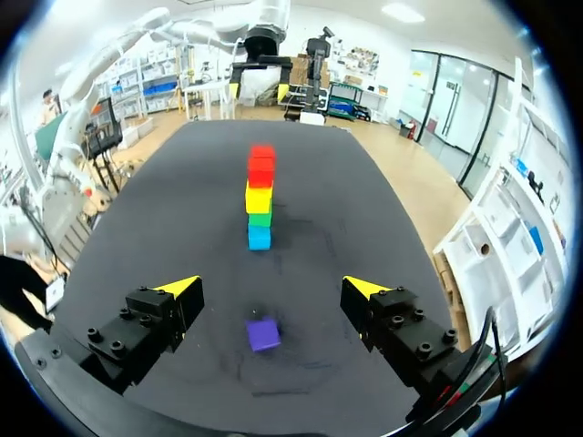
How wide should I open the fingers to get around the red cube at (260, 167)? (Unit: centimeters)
approx. 3.0 cm
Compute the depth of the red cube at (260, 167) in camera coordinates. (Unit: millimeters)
approx. 224 mm
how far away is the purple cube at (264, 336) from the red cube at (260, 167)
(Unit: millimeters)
approx. 189 mm
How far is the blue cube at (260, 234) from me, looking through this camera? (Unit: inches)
approx. 10.4 in
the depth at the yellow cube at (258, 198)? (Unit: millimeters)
approx. 240 mm
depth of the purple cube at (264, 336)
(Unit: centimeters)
approx. 16.7 cm
